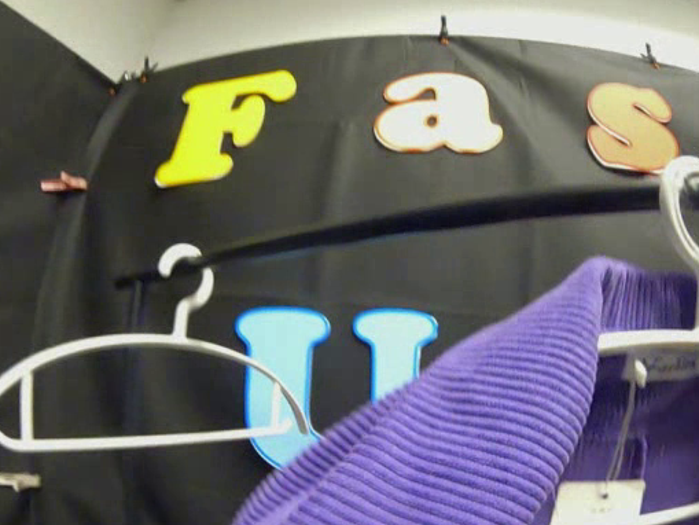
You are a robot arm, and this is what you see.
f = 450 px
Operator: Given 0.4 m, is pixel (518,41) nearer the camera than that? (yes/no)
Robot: No
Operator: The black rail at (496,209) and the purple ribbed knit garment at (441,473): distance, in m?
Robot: 0.166
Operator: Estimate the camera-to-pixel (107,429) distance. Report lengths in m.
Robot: 0.727
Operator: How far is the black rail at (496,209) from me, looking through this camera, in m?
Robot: 0.220
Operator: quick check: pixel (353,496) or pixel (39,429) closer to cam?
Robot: pixel (353,496)
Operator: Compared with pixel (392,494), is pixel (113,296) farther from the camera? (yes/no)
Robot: Yes
